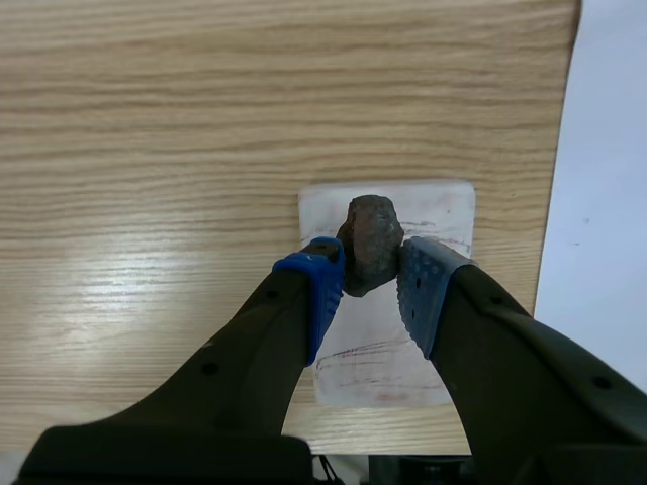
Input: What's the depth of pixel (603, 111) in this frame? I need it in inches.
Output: I'd estimate 5.2 inches.
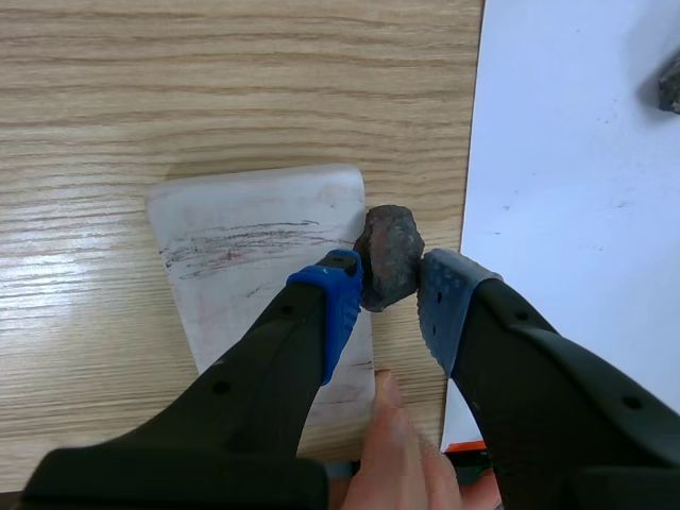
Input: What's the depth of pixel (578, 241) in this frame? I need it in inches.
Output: I'd estimate 5.8 inches.
